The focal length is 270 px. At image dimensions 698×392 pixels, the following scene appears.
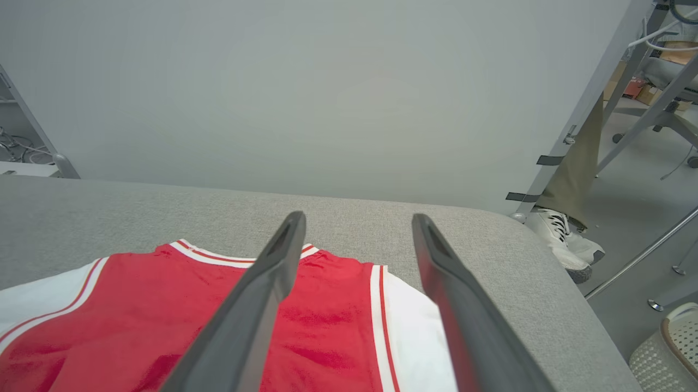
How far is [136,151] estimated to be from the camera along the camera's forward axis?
2.116ft

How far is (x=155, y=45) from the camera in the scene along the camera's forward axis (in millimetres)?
481

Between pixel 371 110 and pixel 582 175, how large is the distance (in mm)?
636

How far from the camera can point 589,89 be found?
0.428 meters

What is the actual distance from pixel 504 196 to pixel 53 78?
102.7 centimetres

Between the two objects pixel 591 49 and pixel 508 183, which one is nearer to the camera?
pixel 591 49

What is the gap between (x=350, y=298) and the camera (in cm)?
25.4

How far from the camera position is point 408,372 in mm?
219

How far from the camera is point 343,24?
42.3 cm

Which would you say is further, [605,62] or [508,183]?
[508,183]

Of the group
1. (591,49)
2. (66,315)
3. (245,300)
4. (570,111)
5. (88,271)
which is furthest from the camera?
(570,111)

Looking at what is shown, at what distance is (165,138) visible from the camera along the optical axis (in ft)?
1.998

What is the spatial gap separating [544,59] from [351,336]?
49.1 cm

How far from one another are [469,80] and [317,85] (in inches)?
10.38

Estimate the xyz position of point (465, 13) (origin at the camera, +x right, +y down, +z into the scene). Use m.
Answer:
(0.174, -0.270, 0.392)

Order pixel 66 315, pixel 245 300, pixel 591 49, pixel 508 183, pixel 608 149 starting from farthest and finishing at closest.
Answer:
pixel 608 149 → pixel 508 183 → pixel 591 49 → pixel 66 315 → pixel 245 300

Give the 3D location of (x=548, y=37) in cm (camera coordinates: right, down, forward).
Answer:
(30.2, -24.0, 39.4)

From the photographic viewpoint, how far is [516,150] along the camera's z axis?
51.2 cm

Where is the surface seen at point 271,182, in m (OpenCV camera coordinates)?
(-0.185, -0.030, 0.642)

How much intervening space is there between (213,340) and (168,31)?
0.595m

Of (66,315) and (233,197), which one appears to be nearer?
(66,315)

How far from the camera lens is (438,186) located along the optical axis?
585mm

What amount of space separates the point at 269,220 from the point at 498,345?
0.336m
